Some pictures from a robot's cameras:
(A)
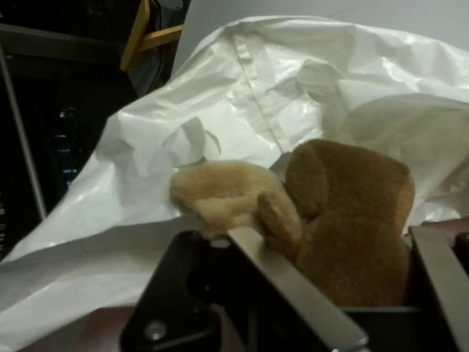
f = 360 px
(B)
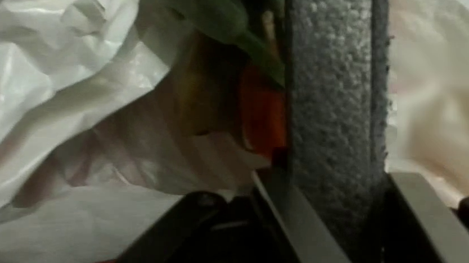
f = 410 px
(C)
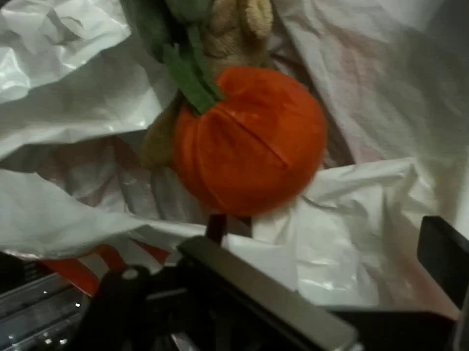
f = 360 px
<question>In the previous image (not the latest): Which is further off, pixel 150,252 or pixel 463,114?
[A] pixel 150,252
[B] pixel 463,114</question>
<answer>B</answer>
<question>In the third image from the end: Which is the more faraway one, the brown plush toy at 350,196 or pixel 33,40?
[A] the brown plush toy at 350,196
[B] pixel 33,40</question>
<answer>B</answer>
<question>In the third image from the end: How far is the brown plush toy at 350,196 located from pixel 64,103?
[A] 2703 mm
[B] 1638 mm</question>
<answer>A</answer>
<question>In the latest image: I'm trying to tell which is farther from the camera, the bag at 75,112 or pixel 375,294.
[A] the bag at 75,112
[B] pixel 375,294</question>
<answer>A</answer>
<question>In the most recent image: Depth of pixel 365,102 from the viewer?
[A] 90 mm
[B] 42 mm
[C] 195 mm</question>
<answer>C</answer>
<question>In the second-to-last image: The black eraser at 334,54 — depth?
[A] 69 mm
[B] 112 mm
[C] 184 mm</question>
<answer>B</answer>
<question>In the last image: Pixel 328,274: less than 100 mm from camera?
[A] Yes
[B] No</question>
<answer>B</answer>
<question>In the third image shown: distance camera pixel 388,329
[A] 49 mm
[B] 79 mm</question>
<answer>B</answer>
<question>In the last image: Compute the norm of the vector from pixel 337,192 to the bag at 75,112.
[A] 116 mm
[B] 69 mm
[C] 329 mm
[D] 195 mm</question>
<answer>D</answer>
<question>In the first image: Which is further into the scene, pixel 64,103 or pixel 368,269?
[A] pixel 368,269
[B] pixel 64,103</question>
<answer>B</answer>
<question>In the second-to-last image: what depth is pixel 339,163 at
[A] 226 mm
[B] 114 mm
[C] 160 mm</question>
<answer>B</answer>
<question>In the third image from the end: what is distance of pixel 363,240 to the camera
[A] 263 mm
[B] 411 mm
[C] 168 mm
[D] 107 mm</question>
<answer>D</answer>
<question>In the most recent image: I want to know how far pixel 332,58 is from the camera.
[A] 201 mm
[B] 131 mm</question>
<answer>A</answer>
